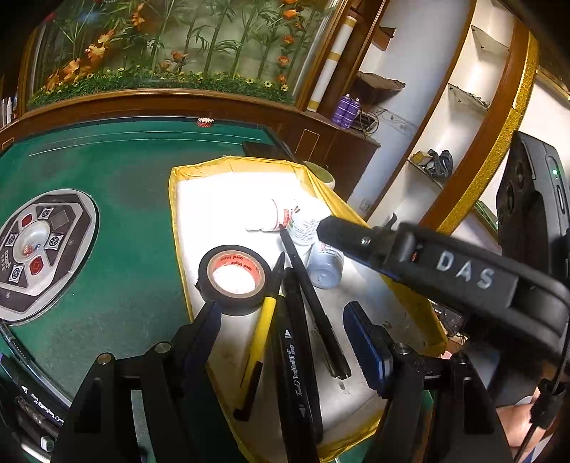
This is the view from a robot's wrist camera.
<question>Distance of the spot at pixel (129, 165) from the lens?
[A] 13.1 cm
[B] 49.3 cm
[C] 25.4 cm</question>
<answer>C</answer>
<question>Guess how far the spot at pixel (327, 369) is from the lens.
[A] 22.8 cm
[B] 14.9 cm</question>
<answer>B</answer>
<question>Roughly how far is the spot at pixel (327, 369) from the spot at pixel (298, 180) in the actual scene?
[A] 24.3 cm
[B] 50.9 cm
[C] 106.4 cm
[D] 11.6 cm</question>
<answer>A</answer>
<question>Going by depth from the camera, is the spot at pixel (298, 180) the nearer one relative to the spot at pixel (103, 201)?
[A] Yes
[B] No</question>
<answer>B</answer>
